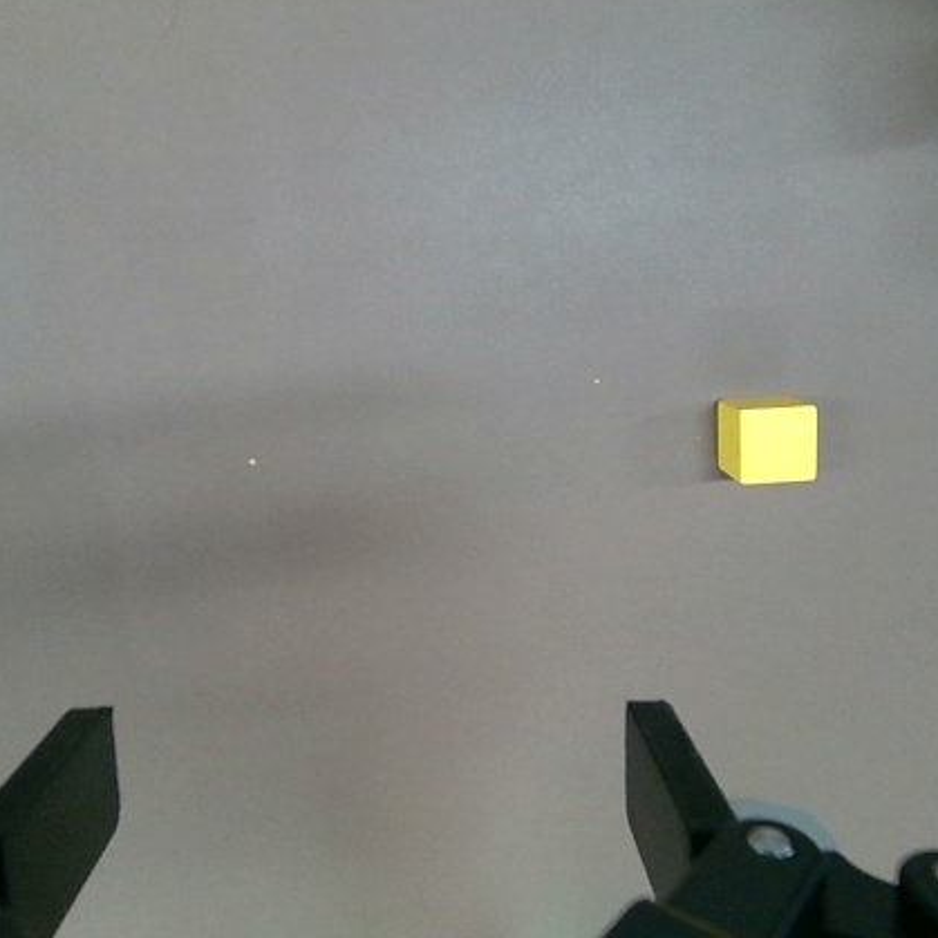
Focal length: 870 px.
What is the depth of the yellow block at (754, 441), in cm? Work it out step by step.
Actual size: about 6.4 cm
Edge pixels: (717, 441), (818, 441)
Apparent size = 818 - 717 = 101 px
Depth = focal length * actual size / apparent size = 870 * 6.4 / 101 = 55.1 cm
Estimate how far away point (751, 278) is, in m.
0.589
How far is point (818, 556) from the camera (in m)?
0.616
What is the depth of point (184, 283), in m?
0.594
